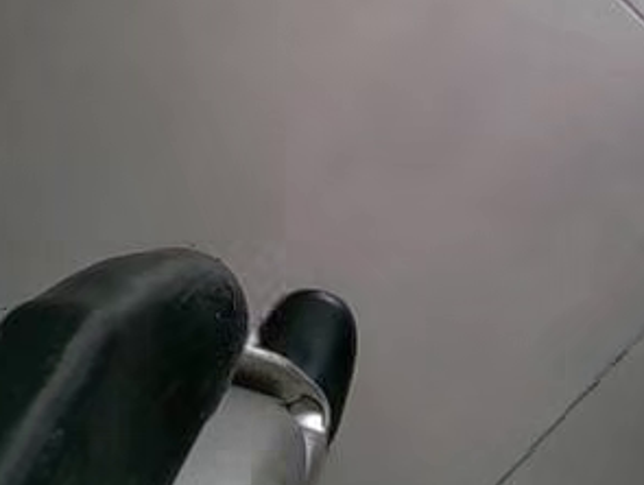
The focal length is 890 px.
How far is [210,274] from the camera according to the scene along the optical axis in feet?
0.333

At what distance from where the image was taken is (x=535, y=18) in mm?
627

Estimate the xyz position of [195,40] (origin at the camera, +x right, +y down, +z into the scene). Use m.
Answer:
(-0.091, -0.148, 0.653)

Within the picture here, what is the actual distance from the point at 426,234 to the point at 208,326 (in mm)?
550

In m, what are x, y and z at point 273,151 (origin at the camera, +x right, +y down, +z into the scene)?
(-0.033, -0.066, 0.648)

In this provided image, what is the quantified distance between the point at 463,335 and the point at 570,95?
192mm

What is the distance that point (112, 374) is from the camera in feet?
0.241

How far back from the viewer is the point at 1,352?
74mm

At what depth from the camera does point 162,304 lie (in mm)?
86

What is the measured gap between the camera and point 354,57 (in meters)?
0.641

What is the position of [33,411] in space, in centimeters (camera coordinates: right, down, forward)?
(-2.0, 1.2, 6.5)

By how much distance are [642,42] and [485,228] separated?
0.589 feet

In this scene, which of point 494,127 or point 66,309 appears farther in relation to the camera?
point 494,127

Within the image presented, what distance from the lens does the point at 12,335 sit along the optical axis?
2.99 inches

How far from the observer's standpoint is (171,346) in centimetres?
8.6

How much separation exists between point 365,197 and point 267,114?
94mm

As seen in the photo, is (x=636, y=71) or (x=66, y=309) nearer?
(x=66, y=309)

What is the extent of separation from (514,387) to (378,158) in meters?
0.193

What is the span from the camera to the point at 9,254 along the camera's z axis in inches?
26.17

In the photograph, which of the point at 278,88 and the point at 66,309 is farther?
the point at 278,88

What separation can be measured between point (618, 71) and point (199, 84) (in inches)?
12.09
